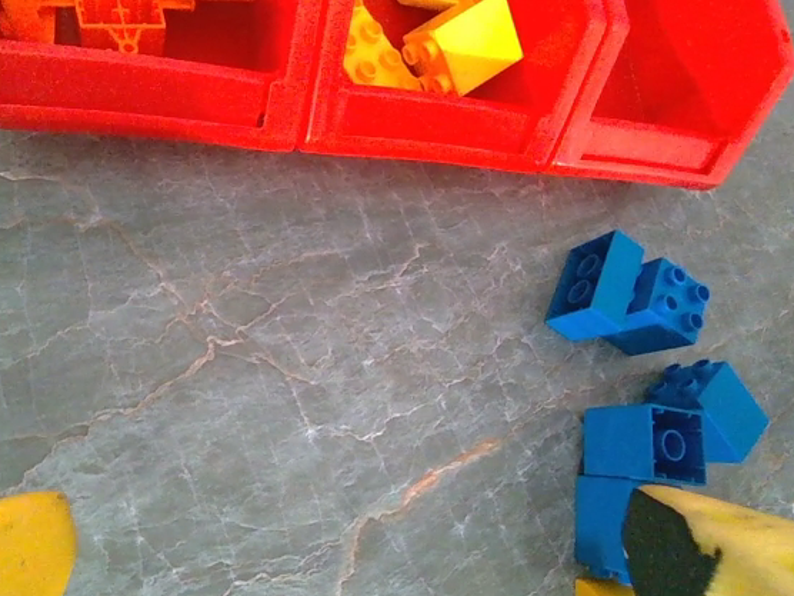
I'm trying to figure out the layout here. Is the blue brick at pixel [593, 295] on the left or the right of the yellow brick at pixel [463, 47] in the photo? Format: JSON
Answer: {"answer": "right"}
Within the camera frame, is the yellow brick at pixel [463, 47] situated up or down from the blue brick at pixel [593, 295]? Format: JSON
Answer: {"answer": "up"}
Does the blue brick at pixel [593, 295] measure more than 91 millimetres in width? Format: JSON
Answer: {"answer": false}
